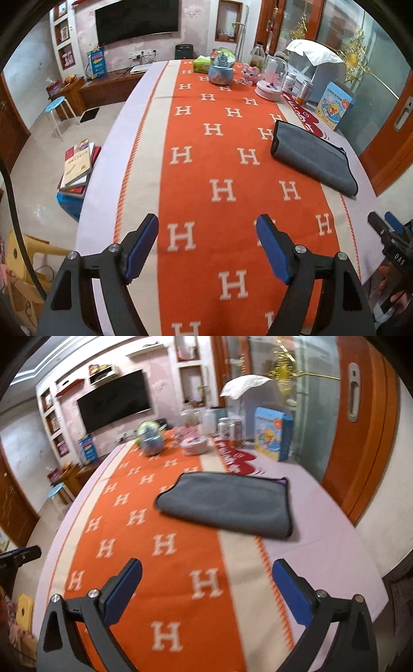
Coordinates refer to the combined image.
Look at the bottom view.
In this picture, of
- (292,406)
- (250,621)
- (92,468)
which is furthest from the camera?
(92,468)

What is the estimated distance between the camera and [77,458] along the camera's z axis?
1853mm

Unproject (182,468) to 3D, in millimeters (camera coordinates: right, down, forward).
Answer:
(-80, -151, 503)

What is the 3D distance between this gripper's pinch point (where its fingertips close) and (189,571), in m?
0.142

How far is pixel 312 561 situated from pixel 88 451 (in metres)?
2.832

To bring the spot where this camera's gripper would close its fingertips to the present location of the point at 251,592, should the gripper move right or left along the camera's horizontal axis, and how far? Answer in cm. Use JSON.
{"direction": "right", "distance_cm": 6.7}

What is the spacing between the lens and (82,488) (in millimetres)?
540

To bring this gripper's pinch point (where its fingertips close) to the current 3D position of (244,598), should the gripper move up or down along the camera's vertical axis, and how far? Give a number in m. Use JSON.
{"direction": "down", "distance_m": 0.091}

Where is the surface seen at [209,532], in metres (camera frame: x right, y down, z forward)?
(0.006, 0.035, 0.307)

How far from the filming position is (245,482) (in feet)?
1.295

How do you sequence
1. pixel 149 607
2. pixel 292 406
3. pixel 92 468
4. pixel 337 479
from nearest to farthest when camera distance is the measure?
pixel 149 607, pixel 337 479, pixel 292 406, pixel 92 468

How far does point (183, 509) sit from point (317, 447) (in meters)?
0.599

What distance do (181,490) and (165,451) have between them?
0.341m

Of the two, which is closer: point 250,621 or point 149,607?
point 250,621

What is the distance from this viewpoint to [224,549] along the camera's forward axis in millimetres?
276

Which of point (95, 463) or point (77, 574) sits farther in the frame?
point (95, 463)

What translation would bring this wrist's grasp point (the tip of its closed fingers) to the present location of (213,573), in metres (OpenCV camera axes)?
(0.010, 0.062, 0.117)

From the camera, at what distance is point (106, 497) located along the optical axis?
0.450 meters

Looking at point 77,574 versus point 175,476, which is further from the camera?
point 175,476

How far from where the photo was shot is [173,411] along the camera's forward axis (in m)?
1.809

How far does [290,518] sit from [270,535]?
0.166 feet

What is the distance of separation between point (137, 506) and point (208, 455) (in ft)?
1.035

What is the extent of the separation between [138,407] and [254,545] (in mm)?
2268

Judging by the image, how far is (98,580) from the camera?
0.244 meters

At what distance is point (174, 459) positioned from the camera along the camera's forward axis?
0.560 m

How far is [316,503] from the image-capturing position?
328 mm

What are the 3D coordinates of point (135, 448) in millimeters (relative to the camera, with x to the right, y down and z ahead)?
(-392, -359, 751)
